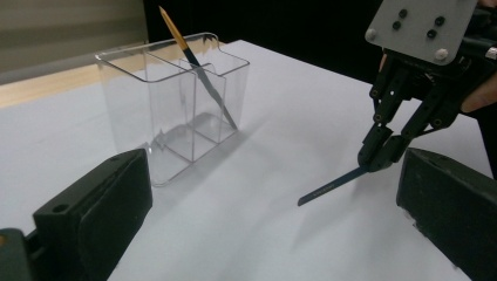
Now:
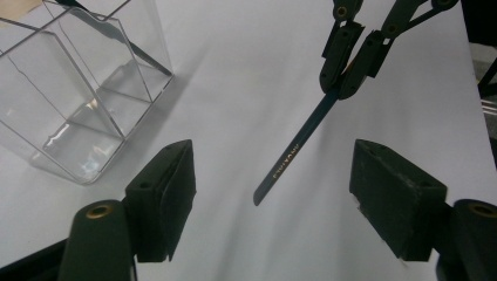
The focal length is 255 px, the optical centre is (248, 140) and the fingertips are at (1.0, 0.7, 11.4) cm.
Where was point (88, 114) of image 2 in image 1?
[172, 138]
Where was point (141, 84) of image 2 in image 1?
[213, 129]
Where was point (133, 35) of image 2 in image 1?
[227, 92]
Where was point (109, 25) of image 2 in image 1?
[218, 80]
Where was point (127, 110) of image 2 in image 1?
[198, 144]
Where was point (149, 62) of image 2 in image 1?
[225, 115]
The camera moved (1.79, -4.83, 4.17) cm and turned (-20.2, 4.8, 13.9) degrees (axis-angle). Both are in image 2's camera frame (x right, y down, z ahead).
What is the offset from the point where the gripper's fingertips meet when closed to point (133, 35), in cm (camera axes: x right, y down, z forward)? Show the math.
Match in image 1: (227, 92)
Lens distortion: small
With the camera's turn undone = (227, 92) rotated by (20.2, -4.8, -13.9) degrees = (176, -2)
Disparity in x = 176 − 133 = 43 px
Pixels from centre = 176 − 248 = -72 px
Depth = (focal length × move right − pixels from centre × move ahead) ÷ disparity = (255 × 1.79 − (-72) × 4.17) ÷ 43 = (456.45 − (-300.24)) ÷ 43 = 756.69 ÷ 43 = 17.6 cm
Right of the camera ≈ -8.1 cm
Down from the camera ≈ -7.3 cm
Offset = (right, down, depth) − fingertips = (-8.1, -7.3, 17.6) − (1.0, 0.7, 11.4) = (-9.1, -8.0, 6.2) cm
Is that point where the fingertips would close? no
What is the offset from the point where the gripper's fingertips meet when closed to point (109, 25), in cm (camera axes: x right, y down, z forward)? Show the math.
Match in image 1: (218, 80)
Lens distortion: small
With the camera's turn undone = (218, 80) rotated by (20.2, -4.8, -13.9) degrees = (161, -15)
Disparity in x = 161 − 109 = 52 px
Pixels from centre = 161 − 248 = -87 px
Depth = (focal length × move right − pixels from centre × move ahead) ÷ disparity = (255 × 1.79 − (-87) × 4.17) ÷ 52 = (456.45 − (-362.79)) ÷ 52 = 819.24 ÷ 52 = 15.8 cm
Right of the camera = (x − centre x) × depth ÷ focal length = (109 − 248) × 15.8 ÷ 255 = -8.6 cm
Down from the camera = (y − centre y) × depth ÷ focal length = (25 − 140) × 15.8 ÷ 255 = -7.1 cm
Offset = (right, down, depth) − fingertips = (-8.6, -7.1, 15.8) − (1.0, 0.7, 11.4) = (-9.6, -7.8, 4.4) cm
Is that point where the fingertips would close? no
